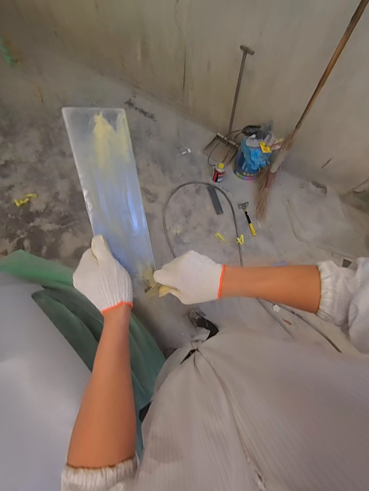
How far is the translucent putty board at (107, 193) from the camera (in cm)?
36.0
